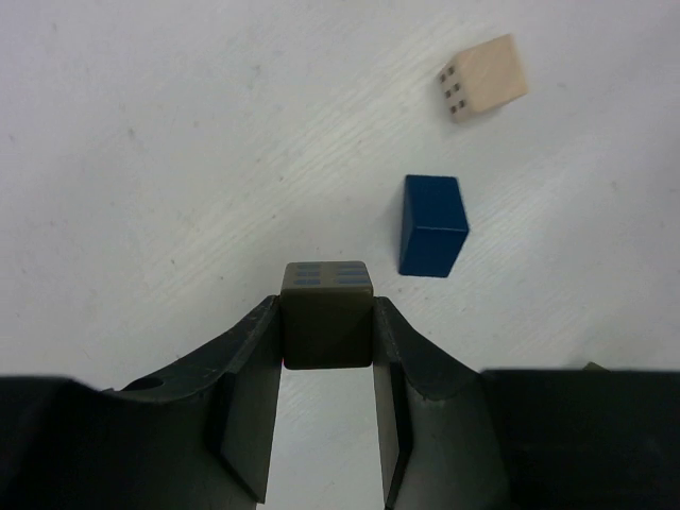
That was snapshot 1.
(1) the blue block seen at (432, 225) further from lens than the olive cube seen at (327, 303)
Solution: Yes.
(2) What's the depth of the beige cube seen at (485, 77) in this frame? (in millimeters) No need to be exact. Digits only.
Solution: 197
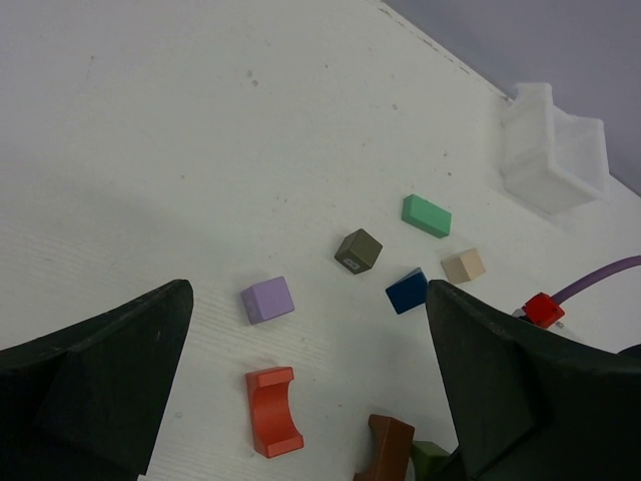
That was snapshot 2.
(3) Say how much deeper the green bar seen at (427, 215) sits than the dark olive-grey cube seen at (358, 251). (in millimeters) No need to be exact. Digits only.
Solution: 73
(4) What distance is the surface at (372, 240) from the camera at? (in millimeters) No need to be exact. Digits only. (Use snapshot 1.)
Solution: 234
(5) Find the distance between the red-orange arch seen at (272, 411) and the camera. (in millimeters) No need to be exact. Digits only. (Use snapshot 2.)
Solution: 301
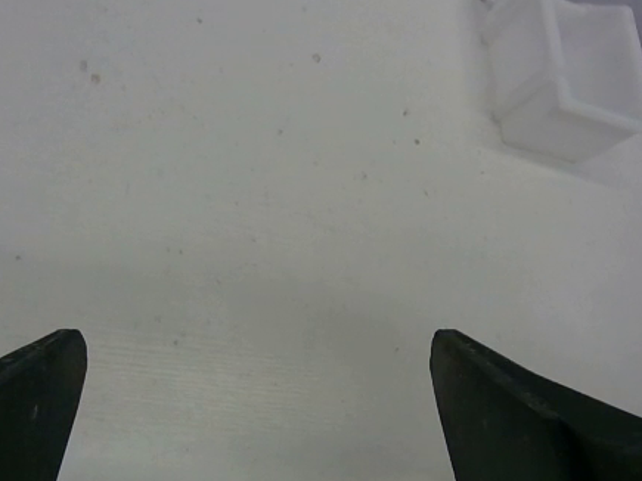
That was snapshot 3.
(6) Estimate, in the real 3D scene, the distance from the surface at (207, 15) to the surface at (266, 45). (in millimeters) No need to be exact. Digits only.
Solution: 49
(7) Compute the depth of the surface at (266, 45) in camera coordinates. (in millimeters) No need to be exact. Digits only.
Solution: 455
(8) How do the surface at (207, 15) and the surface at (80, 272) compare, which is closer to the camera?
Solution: surface at (80, 272)
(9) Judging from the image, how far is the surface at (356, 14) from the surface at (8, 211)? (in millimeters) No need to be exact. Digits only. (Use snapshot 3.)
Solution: 339
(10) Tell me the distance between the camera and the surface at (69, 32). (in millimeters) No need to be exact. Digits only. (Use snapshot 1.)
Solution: 210
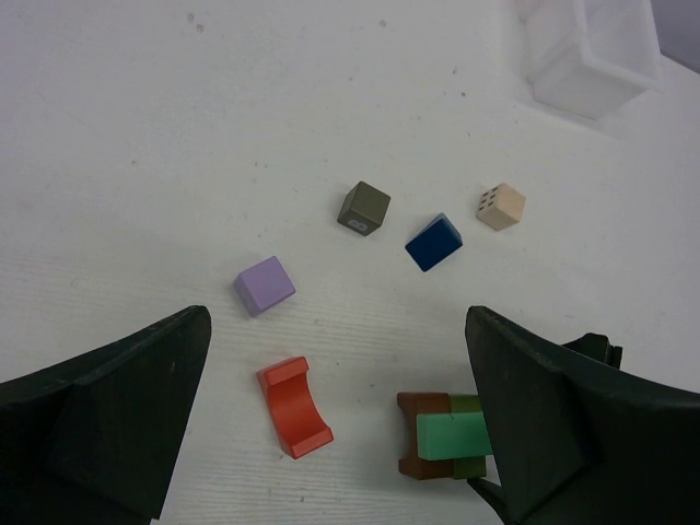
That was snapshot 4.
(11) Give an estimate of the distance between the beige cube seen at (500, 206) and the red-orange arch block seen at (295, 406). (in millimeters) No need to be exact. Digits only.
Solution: 248
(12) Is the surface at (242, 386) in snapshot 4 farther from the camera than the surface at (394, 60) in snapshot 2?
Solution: No.
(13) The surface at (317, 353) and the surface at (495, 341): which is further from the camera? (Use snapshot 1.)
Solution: surface at (495, 341)
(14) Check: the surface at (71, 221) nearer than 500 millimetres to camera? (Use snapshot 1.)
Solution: Yes.
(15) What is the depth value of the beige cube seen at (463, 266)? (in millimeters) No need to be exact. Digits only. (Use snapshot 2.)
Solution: 422
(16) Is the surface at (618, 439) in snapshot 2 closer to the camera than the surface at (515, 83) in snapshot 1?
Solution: Yes.
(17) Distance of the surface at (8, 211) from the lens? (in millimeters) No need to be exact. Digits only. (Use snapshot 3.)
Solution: 319
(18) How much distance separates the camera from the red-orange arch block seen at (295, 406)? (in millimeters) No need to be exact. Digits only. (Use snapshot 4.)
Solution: 293
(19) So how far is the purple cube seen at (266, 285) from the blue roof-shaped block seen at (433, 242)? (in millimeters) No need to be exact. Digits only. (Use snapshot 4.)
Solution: 152
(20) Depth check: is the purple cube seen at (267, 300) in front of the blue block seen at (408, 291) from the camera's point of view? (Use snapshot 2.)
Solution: Yes.
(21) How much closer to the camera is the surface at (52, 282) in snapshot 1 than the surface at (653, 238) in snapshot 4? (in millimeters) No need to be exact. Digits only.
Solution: 285
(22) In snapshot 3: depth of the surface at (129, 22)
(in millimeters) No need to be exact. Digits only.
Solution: 401
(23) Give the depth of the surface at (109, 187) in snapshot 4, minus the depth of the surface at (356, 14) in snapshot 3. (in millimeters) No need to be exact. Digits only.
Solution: -226
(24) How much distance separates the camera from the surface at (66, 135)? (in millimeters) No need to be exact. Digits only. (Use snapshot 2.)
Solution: 298
